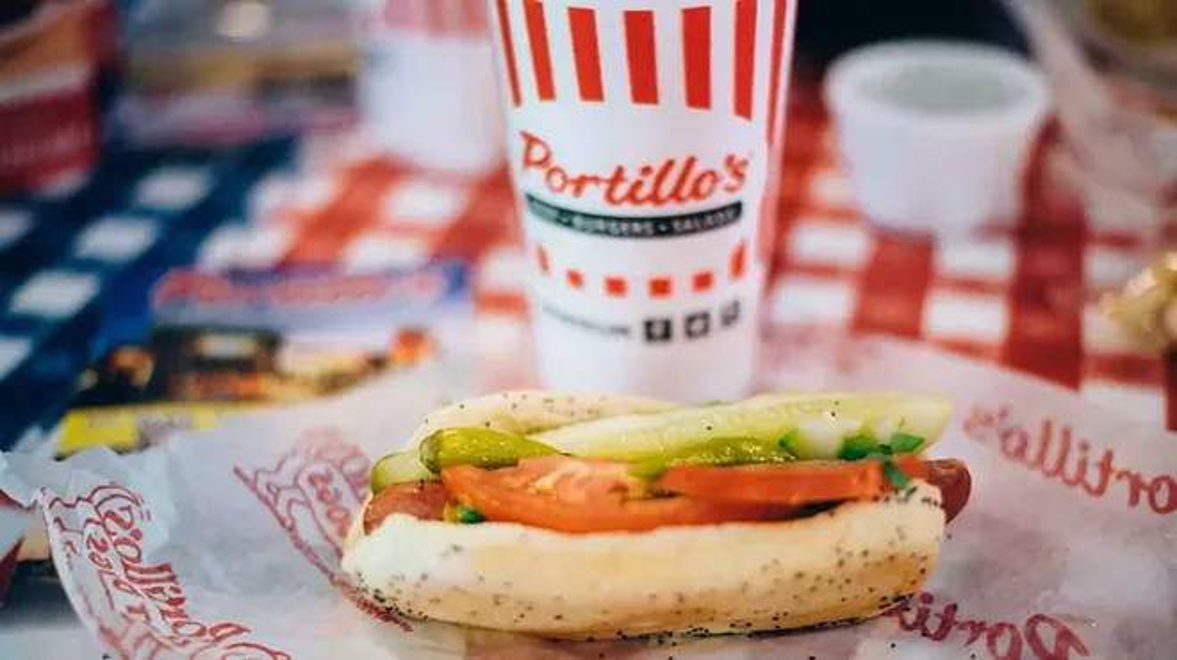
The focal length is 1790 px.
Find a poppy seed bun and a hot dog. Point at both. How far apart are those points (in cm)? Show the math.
Poppy seed bun: pixel (653, 573), depth ≈ 44.9 cm
Hot dog: pixel (660, 511), depth ≈ 45.3 cm
Gap across the image ≈ 1.5 cm
Depth gap = 45.3 − 44.9 = 0.4 cm
Total distance = √(gap across the image² + depth gap²) = √(1.5² + 0.4²) = 1.6 cm
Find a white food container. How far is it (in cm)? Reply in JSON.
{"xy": [937, 132], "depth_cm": 62.1}
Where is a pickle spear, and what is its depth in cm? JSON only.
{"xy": [760, 425], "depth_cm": 47.3}
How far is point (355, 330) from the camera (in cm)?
60.8
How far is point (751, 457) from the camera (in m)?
0.463
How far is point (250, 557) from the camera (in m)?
0.481
